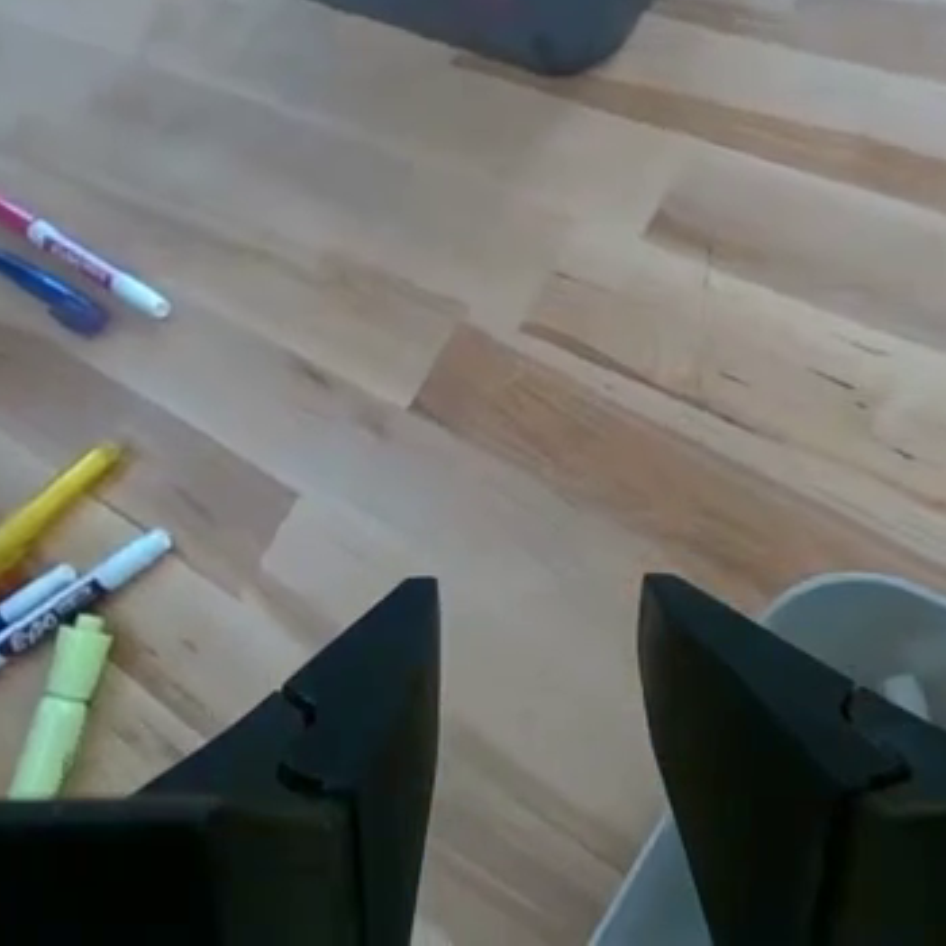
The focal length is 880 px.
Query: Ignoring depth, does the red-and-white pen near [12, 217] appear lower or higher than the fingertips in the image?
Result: The red-and-white pen near [12, 217] is higher in the image.
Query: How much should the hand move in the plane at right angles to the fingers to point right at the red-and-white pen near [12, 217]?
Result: You'd go 22.0cm left and 2.1cm up.
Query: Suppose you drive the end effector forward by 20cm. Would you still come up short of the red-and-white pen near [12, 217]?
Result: yes
